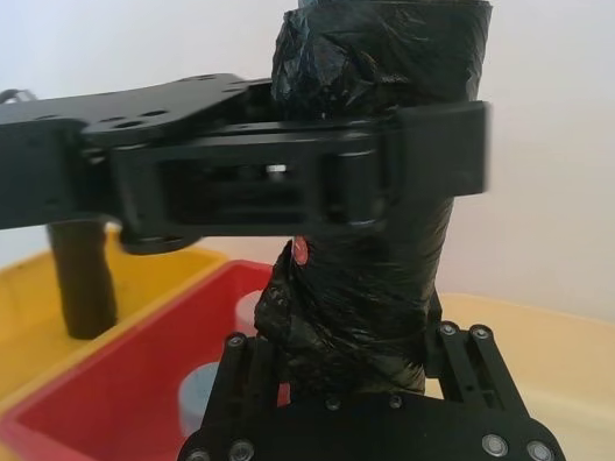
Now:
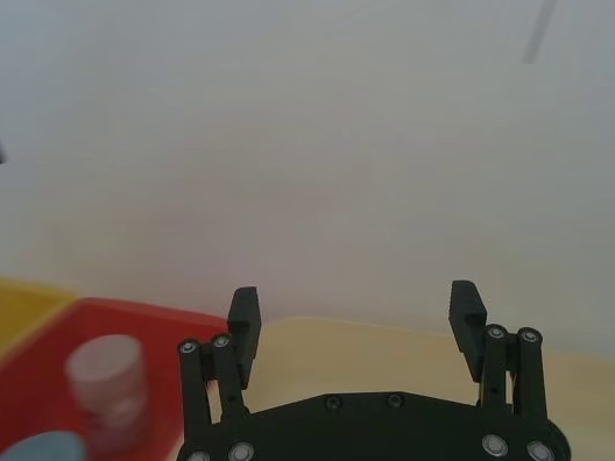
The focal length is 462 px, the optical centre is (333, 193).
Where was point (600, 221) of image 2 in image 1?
out of view
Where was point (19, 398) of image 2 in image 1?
[179, 342]
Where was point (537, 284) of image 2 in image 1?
out of view
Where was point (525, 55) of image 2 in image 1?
out of view
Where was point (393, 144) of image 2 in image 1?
[555, 119]
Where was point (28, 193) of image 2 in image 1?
hidden
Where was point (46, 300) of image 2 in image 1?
[197, 261]
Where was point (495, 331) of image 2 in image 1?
on the gripper
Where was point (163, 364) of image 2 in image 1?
hidden
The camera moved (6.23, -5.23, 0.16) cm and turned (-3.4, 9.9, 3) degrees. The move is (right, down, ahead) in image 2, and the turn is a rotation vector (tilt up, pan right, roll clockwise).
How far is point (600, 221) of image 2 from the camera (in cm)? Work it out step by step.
In image 1: out of view, so can't triangulate
Depth by eye: about 40.3 cm
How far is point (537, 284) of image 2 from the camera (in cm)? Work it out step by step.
In image 1: out of view, so can't triangulate
Depth by eye: about 43.2 cm
